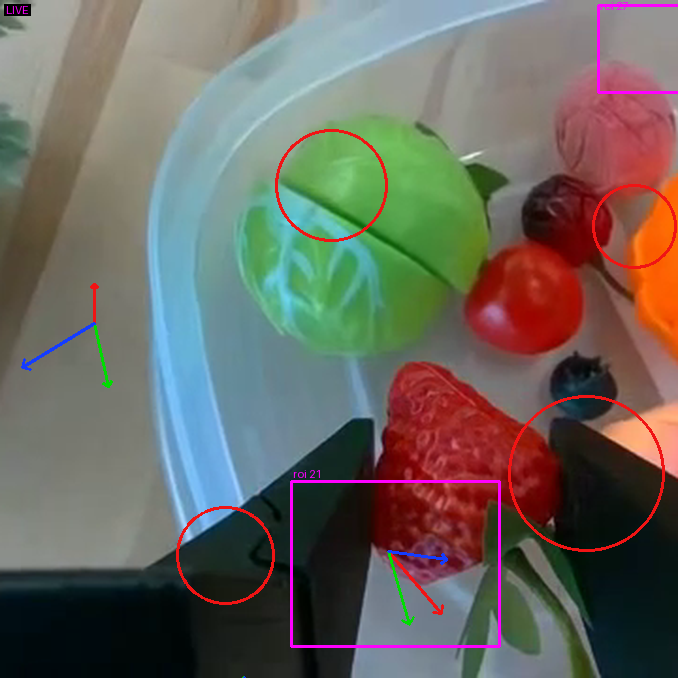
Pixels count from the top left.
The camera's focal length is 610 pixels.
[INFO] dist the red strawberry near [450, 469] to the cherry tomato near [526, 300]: 5.3 centimetres.
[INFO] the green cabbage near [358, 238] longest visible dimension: 4.4 centimetres.
